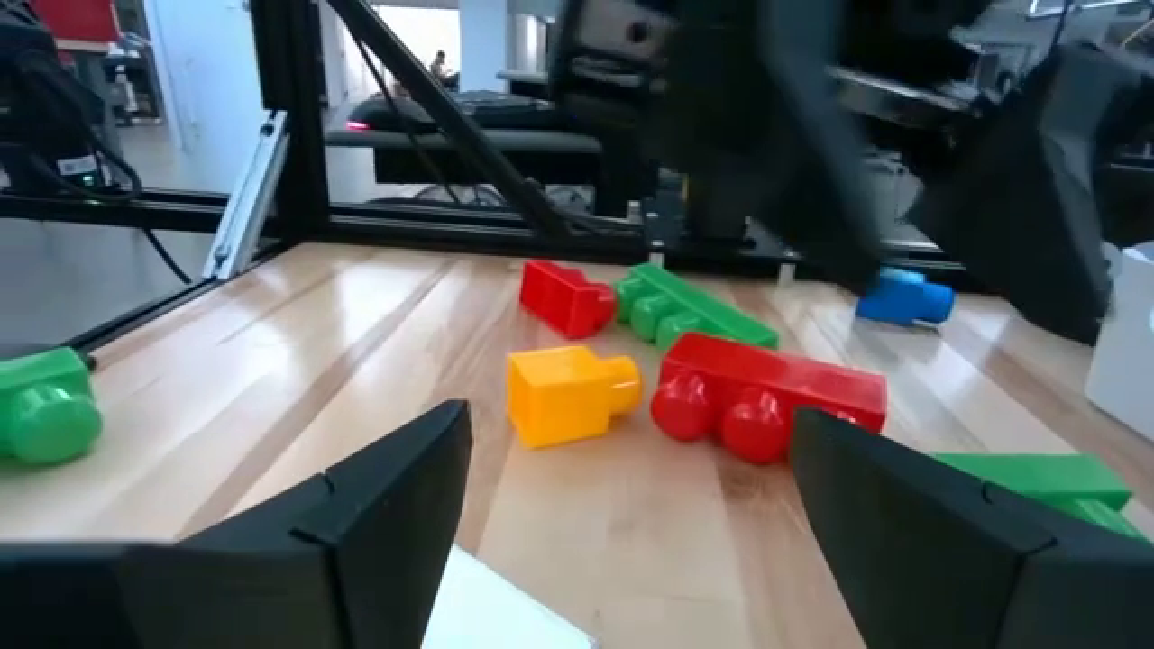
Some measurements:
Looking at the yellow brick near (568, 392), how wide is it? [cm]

4.1 centimetres

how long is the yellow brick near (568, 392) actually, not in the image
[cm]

6.1 centimetres

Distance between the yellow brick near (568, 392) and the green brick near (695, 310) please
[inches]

4.5 inches

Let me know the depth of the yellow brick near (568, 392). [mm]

246 millimetres

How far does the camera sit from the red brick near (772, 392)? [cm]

24.3 centimetres

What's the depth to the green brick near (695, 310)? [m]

0.329 metres

